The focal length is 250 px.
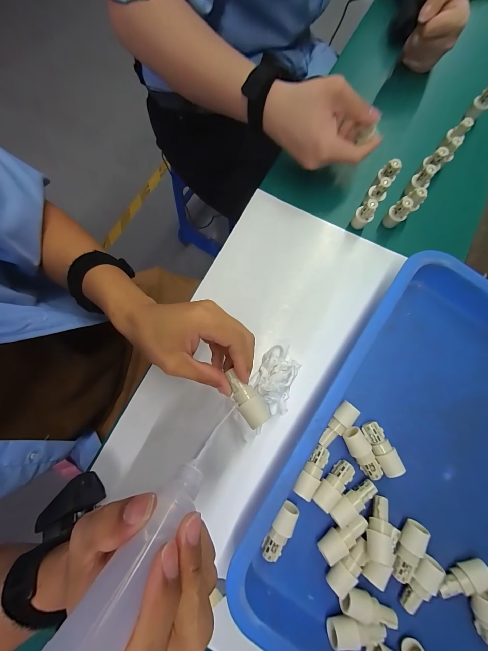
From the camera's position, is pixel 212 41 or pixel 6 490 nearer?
pixel 6 490

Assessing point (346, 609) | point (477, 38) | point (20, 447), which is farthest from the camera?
point (477, 38)

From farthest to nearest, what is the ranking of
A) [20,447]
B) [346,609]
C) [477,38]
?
1. [477,38]
2. [20,447]
3. [346,609]

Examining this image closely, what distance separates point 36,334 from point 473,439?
0.483 meters

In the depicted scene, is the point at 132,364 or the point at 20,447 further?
the point at 132,364

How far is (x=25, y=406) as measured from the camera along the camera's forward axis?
284mm

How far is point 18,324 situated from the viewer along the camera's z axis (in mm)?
217

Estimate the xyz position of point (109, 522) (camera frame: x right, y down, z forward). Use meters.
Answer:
(-0.073, 0.107, 0.137)

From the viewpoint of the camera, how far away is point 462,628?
0.856 feet

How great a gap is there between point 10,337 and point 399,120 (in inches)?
23.98

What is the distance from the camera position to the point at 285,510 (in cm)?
24.9

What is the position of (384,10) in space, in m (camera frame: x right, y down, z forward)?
(0.240, -0.537, 0.430)

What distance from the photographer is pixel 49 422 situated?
31.5 cm

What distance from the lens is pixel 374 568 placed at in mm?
245

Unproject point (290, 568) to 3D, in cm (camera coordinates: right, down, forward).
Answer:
(4.9, 25.3, 26.2)

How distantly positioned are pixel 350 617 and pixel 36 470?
36.4 cm

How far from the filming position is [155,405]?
30.3 cm

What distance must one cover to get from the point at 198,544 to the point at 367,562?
0.215m

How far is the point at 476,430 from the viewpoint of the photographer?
0.980 feet

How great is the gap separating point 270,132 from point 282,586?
0.518 meters

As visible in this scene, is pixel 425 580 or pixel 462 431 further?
pixel 462 431

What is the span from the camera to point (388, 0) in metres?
0.427

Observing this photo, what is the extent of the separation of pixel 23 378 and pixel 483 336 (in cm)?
53.2
